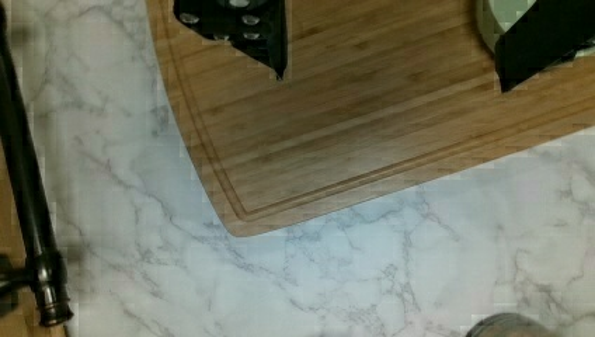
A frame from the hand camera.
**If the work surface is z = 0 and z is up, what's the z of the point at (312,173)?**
1.5cm.

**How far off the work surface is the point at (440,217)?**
0.0cm.

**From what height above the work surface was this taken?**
41.8cm.

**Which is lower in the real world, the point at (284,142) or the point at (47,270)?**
The point at (284,142).

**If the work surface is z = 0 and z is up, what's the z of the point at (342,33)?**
1.6cm.

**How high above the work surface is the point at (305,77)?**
1.7cm.

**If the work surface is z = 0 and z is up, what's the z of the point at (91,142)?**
0.0cm.

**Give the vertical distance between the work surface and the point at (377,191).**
1.5cm.

